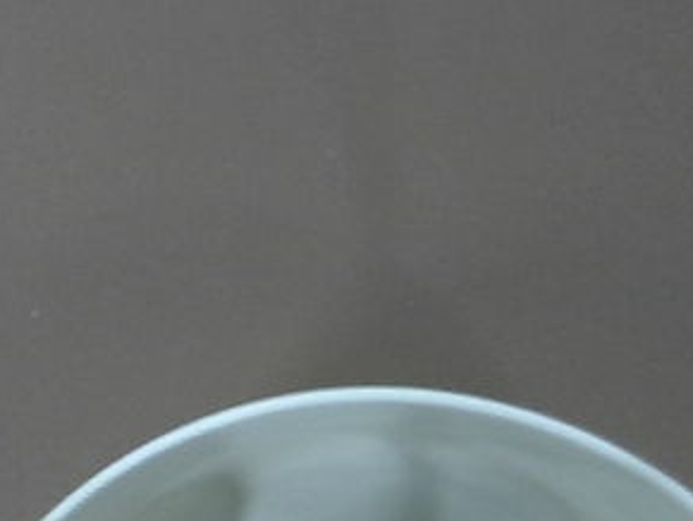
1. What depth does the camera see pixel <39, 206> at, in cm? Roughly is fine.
18 cm
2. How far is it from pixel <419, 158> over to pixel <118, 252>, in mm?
51 mm
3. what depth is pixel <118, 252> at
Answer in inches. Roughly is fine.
7 in
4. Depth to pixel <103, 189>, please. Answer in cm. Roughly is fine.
18 cm
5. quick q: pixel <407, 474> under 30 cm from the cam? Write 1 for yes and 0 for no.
1
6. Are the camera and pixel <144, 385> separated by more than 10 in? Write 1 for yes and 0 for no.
0
